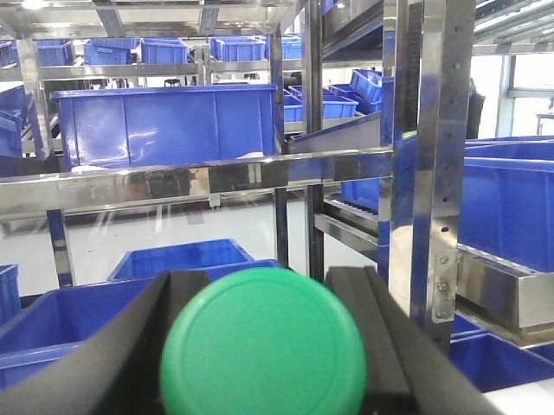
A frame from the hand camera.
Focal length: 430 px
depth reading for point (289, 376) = 7.3 centimetres.
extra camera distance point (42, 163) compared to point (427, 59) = 44.5 centimetres.
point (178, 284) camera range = 11.0 centimetres.
